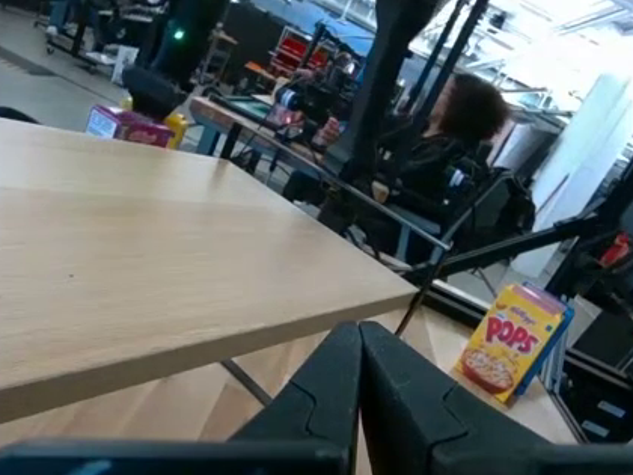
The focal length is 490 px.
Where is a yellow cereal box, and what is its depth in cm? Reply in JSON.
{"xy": [517, 330], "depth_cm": 59.5}
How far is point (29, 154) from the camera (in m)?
0.26
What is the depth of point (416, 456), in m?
0.06
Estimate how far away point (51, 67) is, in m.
4.86
